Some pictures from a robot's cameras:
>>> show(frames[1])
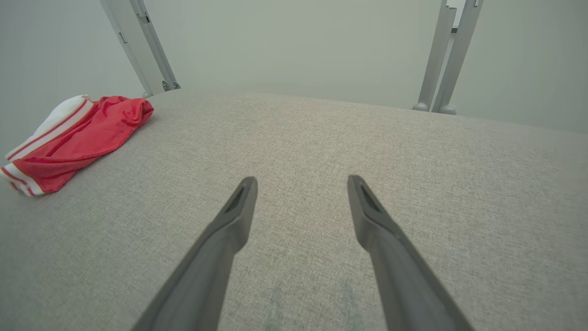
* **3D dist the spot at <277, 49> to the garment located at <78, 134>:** 55.8 centimetres
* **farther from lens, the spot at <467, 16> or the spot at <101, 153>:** the spot at <467, 16>
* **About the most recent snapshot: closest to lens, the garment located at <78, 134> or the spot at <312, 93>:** the garment located at <78, 134>
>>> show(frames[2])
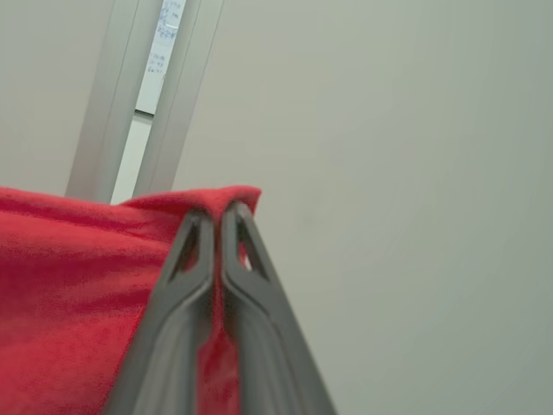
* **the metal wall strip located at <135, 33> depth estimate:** 34.1 centimetres
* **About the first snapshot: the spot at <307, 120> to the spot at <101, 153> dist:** 30.3 centimetres
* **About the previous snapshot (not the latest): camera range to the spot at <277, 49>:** 70.6 centimetres
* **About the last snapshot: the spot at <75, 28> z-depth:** 33.3 centimetres
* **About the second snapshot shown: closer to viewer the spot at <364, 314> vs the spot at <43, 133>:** the spot at <43, 133>
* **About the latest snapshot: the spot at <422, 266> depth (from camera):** 41.7 centimetres
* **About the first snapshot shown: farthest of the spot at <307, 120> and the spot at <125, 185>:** the spot at <307, 120>
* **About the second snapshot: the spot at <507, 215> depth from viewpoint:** 42.2 centimetres
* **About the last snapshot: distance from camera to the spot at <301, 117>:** 37.6 centimetres
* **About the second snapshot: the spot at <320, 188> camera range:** 38.8 centimetres
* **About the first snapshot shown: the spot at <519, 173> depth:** 22.1 centimetres
